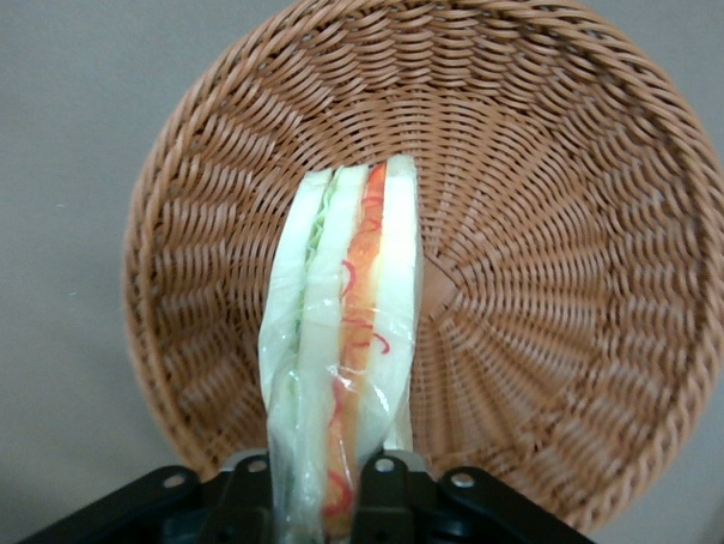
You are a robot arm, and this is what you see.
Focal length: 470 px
> What's the as-the-crow-flies distance from the point at (241, 265) to the point at (632, 537) (mm)? Roughly is fine.
302
> Is it the case that the point at (632, 537) is closer to the camera than the point at (289, 354)?
Nope.
> What's the depth to the point at (194, 116) (mm)? Roughly is fine.
209
> As seen in the photo, which lies farther from the camera: the point at (245, 132) or the point at (322, 543)?
point at (245, 132)
> What's the distance from my viewpoint to the point at (241, 265) (mm)? Roughly is fine.
259
> Let me check the distance from the point at (289, 354) to the point at (194, 116). In mm, please. Roughly is fine.
129
> Tell me how far into the scene the point at (488, 54) sits, measured from the camera. In mm, please. Roughly is fine.
229
> In the actual world, the point at (488, 54) is how far from the point at (245, 132) (mm)? Roughly is fine.
126
